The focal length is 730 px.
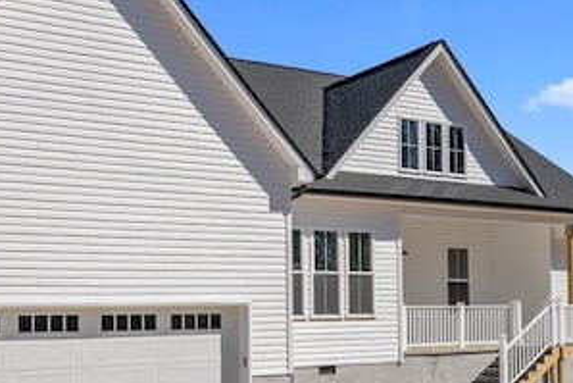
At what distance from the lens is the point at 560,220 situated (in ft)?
59.0

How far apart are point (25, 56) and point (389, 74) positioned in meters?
9.66

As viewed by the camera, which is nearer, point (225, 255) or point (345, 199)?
point (225, 255)

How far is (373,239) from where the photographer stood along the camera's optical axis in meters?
15.3

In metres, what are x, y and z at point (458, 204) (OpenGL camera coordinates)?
(3.62, -0.31, -15.86)

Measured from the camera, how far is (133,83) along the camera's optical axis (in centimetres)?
1093

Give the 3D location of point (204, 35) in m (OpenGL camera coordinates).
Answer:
(-1.28, 2.39, -11.40)

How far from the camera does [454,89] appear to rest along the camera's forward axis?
17.7m

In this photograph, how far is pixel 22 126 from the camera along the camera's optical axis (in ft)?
32.4

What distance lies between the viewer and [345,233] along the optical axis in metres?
14.9

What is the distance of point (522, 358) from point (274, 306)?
7.56 m

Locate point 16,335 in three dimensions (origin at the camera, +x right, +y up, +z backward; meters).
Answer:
(-3.75, -1.99, -9.67)

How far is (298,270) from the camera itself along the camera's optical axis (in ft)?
46.5

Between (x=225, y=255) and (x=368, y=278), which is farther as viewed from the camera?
(x=368, y=278)

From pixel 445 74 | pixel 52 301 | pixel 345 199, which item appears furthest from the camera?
pixel 445 74

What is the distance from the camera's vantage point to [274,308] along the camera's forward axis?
1177cm

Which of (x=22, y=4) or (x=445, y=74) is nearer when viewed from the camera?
(x=22, y=4)

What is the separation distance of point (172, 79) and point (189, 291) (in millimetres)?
3276

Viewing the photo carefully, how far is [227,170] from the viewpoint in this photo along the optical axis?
11590 millimetres

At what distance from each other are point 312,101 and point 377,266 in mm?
5211

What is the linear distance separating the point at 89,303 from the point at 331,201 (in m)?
6.10

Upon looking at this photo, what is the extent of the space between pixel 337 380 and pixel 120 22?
26.0ft

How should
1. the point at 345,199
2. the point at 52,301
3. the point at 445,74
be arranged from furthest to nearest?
the point at 445,74, the point at 345,199, the point at 52,301
